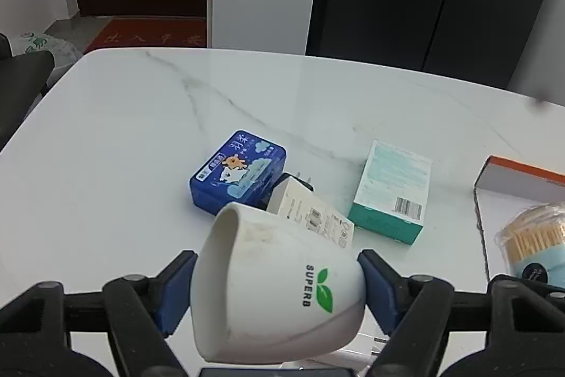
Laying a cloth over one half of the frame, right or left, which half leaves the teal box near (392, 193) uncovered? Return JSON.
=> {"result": "left"}
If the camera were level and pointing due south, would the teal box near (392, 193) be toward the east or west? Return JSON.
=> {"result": "west"}
